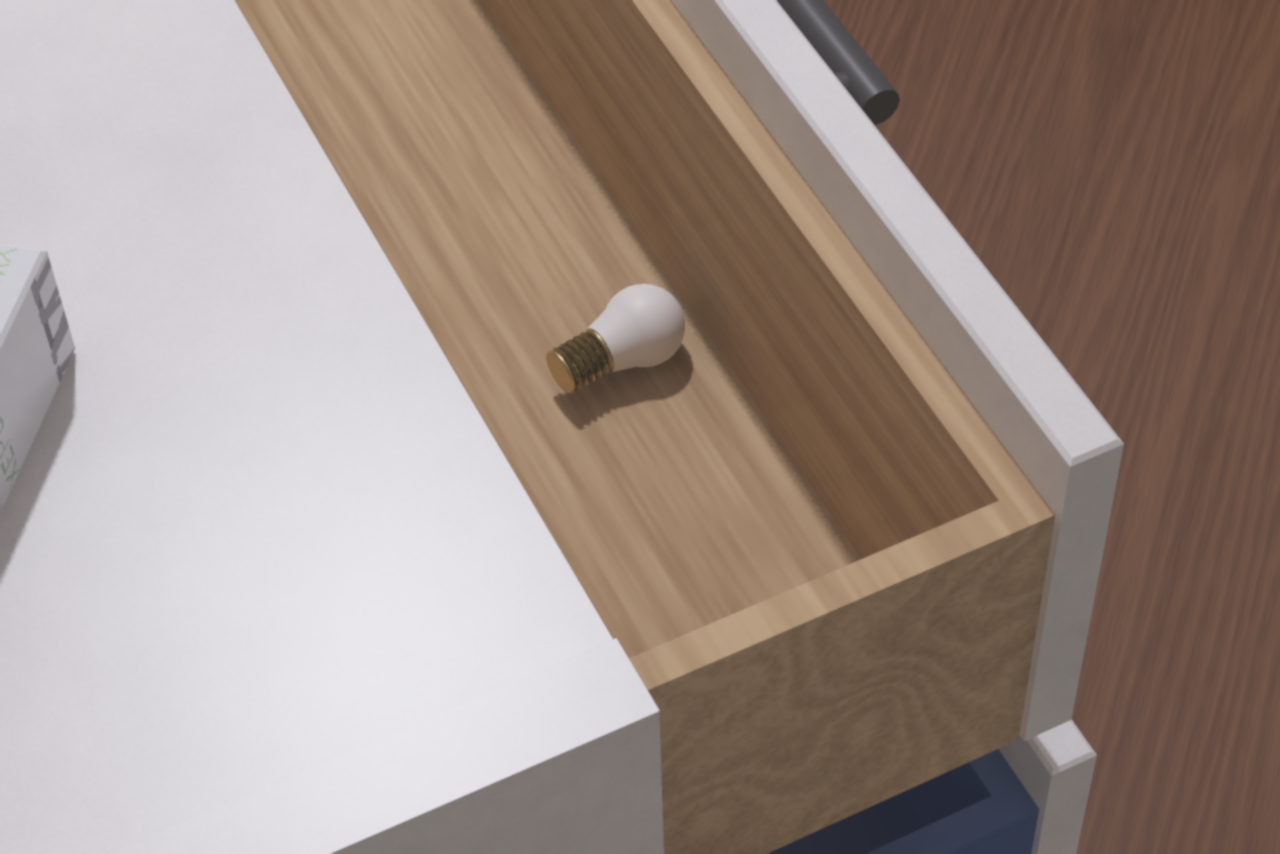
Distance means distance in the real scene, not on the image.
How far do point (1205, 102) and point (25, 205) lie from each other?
97.9 cm

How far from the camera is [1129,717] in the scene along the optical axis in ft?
3.832

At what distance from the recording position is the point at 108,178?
0.533 meters

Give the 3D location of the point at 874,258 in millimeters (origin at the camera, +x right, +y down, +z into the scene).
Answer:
(49, -35, 559)

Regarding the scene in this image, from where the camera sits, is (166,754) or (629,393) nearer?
(166,754)

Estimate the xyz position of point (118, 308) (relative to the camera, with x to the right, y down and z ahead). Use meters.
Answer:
(-0.100, -0.023, 0.511)

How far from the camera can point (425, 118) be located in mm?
706

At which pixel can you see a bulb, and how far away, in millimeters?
(621,338), 636 millimeters

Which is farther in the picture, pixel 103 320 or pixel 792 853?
pixel 792 853

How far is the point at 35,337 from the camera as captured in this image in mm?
483

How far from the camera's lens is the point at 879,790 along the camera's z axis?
0.572 metres

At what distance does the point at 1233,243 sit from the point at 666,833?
0.869 m

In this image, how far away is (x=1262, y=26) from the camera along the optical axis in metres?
1.439

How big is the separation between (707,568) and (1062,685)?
88mm

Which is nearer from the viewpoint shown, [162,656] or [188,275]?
[162,656]

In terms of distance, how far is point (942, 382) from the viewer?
21.37 inches

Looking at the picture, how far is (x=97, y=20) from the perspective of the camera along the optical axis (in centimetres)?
56.2

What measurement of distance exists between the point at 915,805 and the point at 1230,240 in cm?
73.1
